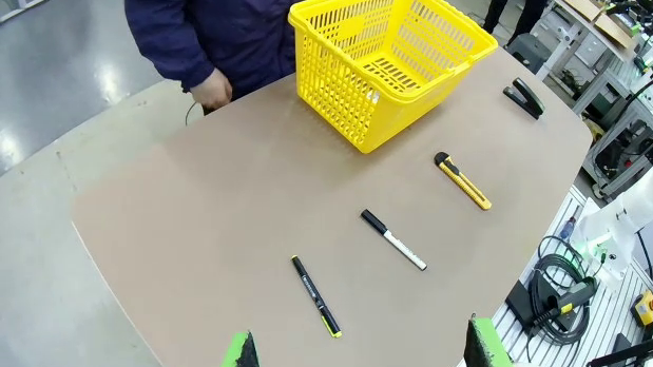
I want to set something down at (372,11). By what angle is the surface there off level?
82 degrees.

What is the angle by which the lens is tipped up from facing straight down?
35 degrees.

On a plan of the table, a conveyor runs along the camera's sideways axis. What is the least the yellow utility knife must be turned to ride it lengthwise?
52 degrees.

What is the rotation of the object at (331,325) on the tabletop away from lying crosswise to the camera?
61 degrees.

